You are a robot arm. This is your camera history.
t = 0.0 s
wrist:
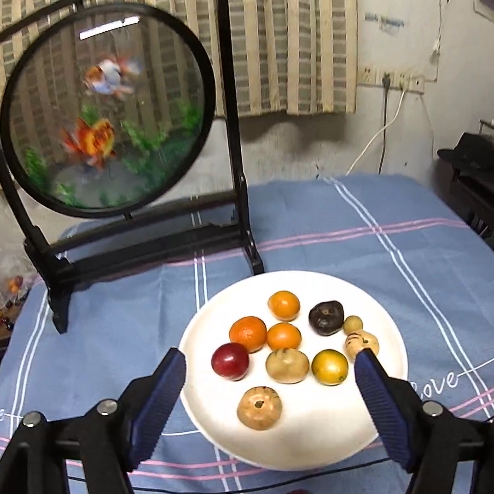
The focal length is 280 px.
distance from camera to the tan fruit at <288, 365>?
About 277 mm

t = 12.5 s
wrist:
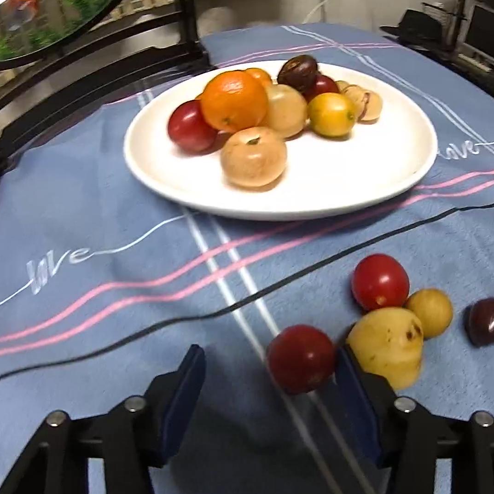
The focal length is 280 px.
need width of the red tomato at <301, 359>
About 29 mm

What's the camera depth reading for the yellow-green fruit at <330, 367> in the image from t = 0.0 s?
About 271 mm

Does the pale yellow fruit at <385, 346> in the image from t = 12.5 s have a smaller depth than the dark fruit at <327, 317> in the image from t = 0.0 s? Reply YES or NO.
YES

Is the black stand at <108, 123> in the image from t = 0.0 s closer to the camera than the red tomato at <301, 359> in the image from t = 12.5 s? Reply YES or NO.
NO

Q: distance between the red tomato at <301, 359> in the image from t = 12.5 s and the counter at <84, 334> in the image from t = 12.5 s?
About 124 mm

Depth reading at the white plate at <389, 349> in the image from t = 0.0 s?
About 298 mm

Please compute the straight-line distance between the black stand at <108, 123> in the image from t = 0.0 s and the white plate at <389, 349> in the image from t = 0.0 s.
About 436 mm

